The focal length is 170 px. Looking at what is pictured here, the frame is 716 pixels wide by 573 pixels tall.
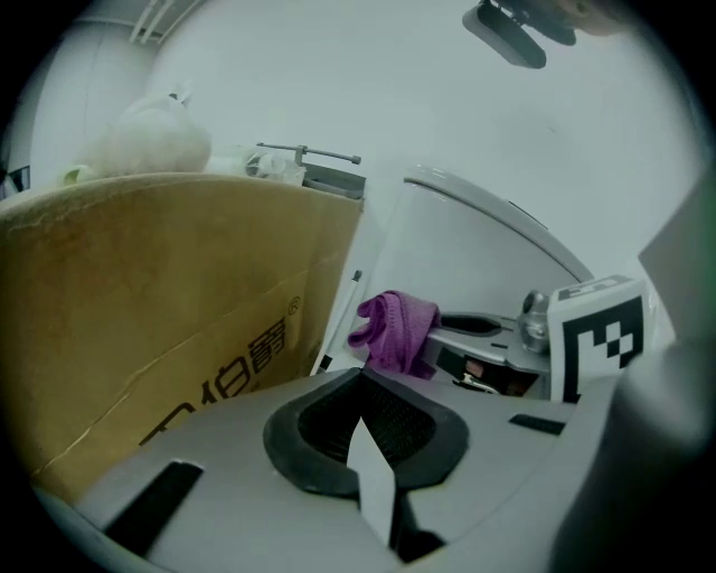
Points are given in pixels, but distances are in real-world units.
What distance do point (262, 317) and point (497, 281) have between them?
317 millimetres

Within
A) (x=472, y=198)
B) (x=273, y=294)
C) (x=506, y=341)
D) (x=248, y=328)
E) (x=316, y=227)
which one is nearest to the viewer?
(x=506, y=341)

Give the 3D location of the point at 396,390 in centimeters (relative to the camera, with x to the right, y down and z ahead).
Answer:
(1.9, 5.4, 7.7)

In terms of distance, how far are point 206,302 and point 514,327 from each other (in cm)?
26.8

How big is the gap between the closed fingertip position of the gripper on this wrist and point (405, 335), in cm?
3.8

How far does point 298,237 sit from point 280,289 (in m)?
0.075

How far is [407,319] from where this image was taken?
135mm

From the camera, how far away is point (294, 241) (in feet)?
0.671

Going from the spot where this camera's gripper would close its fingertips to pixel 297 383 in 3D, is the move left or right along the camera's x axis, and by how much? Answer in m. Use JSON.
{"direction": "left", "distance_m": 0.043}

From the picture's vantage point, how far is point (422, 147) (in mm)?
315

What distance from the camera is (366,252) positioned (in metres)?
0.456

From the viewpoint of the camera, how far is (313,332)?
451 millimetres

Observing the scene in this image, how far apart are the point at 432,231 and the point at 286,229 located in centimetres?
17.4

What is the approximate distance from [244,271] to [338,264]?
28.6cm

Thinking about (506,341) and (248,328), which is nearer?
(506,341)

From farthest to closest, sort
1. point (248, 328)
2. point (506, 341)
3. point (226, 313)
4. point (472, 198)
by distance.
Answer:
point (248, 328), point (472, 198), point (226, 313), point (506, 341)

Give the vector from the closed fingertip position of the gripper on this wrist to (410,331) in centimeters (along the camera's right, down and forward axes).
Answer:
(3.3, -1.5, 2.1)

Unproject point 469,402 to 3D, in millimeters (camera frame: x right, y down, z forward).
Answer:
(51, 55, 61)

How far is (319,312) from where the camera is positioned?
43.5cm

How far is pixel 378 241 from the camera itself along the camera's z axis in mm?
435

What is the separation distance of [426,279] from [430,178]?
0.128 meters

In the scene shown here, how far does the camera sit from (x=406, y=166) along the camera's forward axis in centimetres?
34.4

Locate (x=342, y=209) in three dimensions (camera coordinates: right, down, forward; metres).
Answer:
(-0.030, -0.140, 0.300)

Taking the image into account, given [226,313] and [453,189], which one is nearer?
[226,313]

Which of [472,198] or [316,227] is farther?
[316,227]

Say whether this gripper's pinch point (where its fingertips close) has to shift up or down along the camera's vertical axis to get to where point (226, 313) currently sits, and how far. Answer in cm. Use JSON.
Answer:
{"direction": "up", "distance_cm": 2.4}

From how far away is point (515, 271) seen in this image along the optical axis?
0.578 ft
